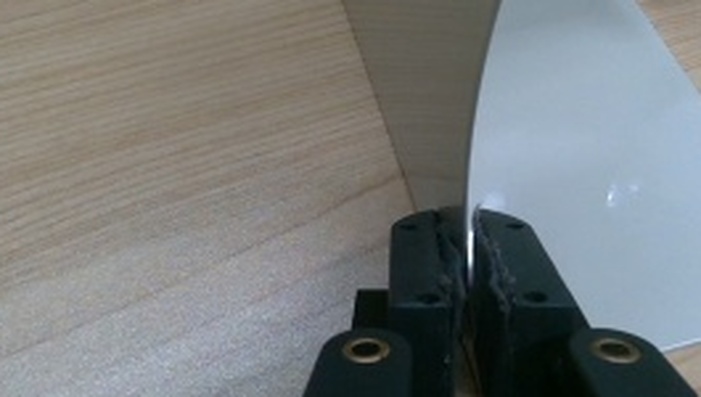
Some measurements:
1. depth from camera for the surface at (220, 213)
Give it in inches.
4.8 in.
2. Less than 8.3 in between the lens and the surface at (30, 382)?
Yes.
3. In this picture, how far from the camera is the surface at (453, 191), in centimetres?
9.1 cm.
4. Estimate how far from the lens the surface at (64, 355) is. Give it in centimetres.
10.4 cm.
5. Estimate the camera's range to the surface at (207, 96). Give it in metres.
0.139 m.
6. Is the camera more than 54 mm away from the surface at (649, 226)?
Yes.
